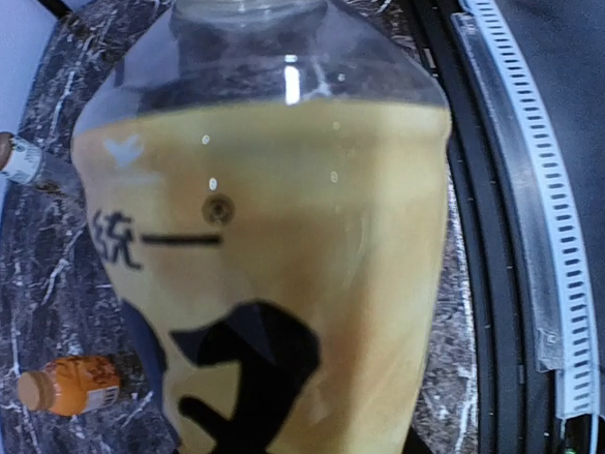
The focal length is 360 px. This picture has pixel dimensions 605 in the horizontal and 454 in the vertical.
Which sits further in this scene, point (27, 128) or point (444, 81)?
point (27, 128)

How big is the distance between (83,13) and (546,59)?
0.84 m

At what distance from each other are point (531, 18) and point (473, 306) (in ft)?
1.20

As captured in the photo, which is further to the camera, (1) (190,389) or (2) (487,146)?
(2) (487,146)

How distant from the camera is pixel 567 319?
0.851 feet

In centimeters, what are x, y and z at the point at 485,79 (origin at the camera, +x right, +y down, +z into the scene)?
(20.1, -16.0, 32.9)

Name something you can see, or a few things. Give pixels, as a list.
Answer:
- tea bottle (279, 283)

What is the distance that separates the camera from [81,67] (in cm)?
50.6

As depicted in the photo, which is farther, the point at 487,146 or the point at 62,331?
the point at 62,331

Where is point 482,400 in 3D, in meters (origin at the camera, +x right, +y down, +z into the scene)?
(0.162, 0.156, 0.265)

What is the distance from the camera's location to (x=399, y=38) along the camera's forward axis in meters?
0.37

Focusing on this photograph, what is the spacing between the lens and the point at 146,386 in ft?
1.12

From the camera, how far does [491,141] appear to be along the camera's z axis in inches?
12.37

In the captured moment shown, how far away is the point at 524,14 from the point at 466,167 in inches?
9.68

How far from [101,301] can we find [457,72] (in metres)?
0.49

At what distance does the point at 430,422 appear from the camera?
7.4cm

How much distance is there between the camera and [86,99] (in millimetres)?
474

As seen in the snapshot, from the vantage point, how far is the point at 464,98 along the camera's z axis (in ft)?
1.09
